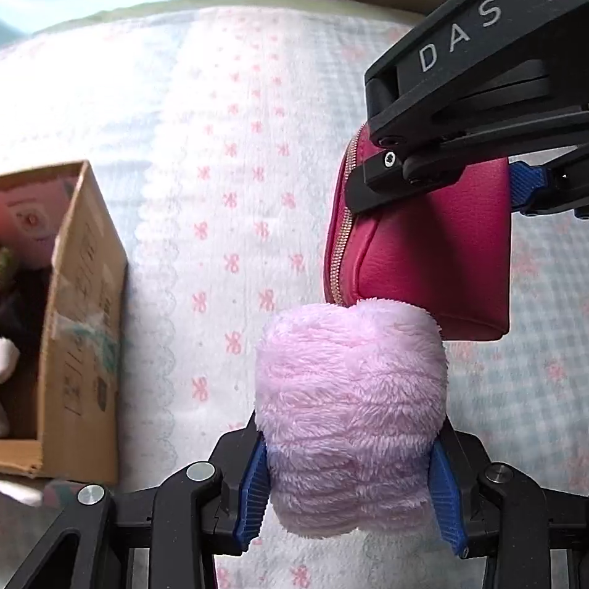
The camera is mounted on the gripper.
width of the lilac plush roll? 1.9 inches
Give me the depth of the lilac plush roll. 3.4 inches
